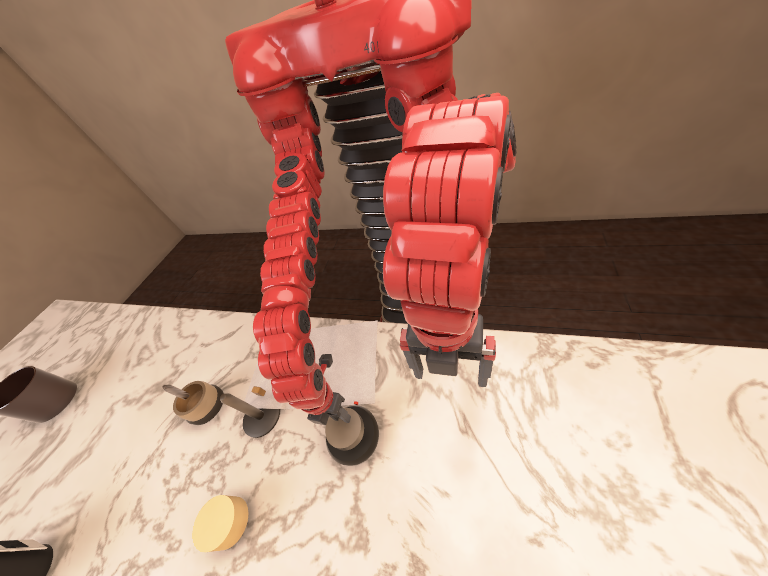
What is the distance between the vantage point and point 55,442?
96.1 cm

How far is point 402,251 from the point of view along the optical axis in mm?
212

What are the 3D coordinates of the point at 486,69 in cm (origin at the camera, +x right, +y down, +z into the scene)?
(53.7, -114.5, 148.3)

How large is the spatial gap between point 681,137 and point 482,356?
2121 millimetres

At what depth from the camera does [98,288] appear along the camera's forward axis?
2489 millimetres

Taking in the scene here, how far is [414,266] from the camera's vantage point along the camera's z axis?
0.214 metres

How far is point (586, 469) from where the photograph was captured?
24.10 inches

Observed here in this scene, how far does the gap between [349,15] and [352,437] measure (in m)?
0.870

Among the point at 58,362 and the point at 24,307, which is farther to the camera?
the point at 24,307

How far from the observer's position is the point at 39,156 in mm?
2131

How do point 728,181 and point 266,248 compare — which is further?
point 728,181

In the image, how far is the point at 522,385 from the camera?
2.446ft

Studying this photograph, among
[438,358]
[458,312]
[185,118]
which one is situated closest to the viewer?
[458,312]

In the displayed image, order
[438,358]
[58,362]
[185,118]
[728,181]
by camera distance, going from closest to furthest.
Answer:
[438,358], [58,362], [728,181], [185,118]

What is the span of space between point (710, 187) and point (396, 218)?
2.509m

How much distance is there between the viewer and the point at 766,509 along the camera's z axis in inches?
20.52

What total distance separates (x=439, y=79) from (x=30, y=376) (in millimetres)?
1666

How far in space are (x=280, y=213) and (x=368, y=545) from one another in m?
0.743

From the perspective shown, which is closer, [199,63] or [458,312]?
[458,312]

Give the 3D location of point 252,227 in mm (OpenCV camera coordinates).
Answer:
(-1335, -614, 2874)

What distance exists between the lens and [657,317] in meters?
1.503

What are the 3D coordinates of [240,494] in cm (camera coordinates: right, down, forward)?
(-37.2, 53.5, 73.3)

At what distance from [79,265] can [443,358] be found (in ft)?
10.956
